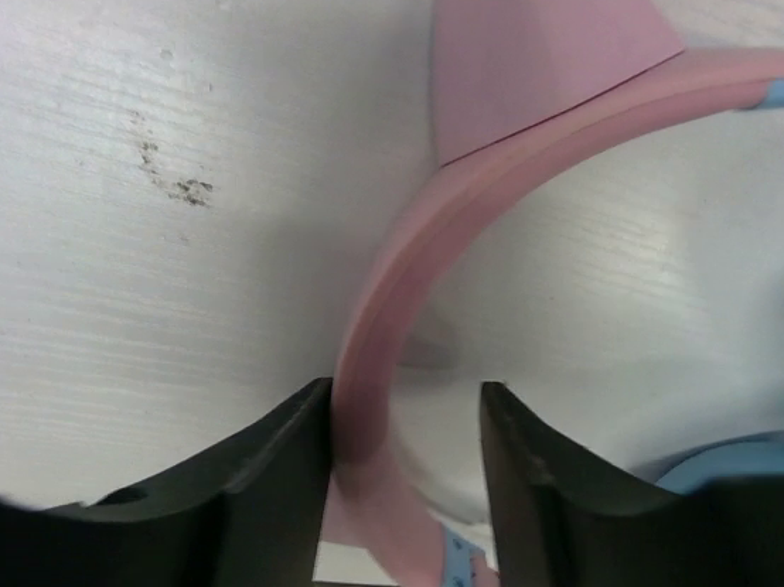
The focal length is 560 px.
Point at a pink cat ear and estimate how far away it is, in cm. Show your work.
Position in the image: (525, 48)
Edge pixels: (433, 72), (643, 72)
Span in pixels = 643 − 433 = 210 px
Actual span ≈ 4.2 cm
Depth = focal length × actual span / span in pixels = 560 × 4.2 / 210 = 11.2 cm
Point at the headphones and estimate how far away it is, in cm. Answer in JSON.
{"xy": [556, 71], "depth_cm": 10.8}
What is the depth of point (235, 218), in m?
0.123
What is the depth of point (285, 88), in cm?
11.0
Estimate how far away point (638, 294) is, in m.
0.150
